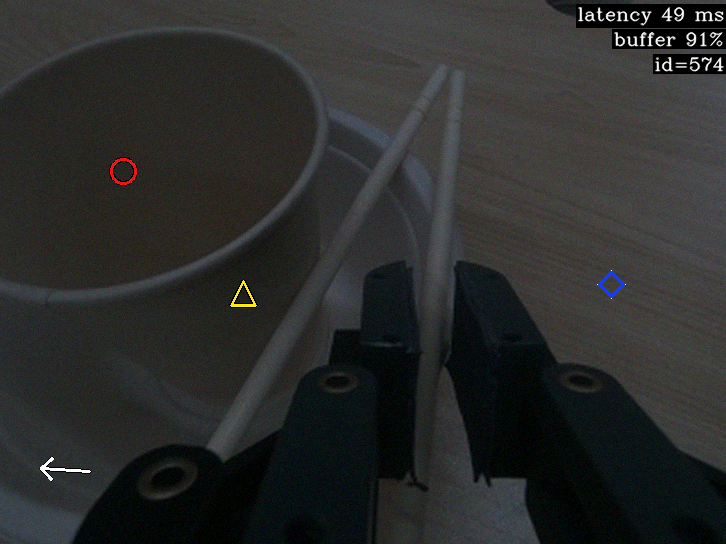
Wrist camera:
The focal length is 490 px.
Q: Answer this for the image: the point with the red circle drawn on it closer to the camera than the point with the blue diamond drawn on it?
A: Yes
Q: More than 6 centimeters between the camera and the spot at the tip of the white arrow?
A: Yes
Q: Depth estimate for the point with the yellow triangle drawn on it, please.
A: Roughly 10.2 centimeters
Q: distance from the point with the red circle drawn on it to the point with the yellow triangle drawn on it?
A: Roughly 5.9 centimeters
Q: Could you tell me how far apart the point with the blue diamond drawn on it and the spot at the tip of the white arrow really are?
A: Roughly 17.5 centimeters
